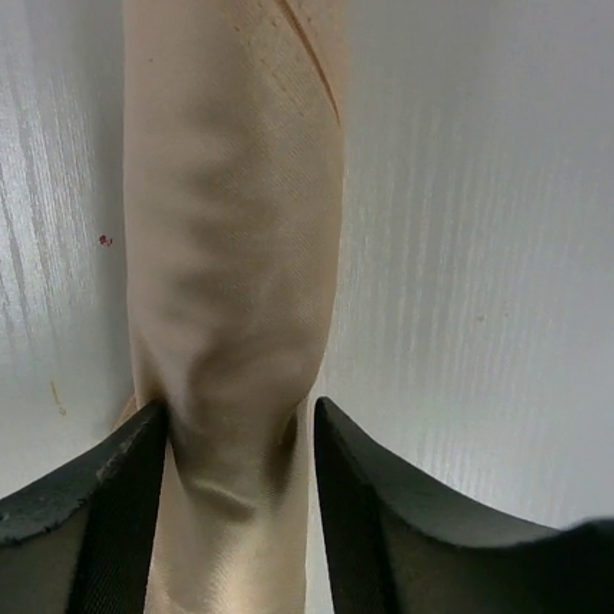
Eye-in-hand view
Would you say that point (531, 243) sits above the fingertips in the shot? yes
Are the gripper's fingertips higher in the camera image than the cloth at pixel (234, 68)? no
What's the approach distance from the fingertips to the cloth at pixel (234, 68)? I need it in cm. 2.3
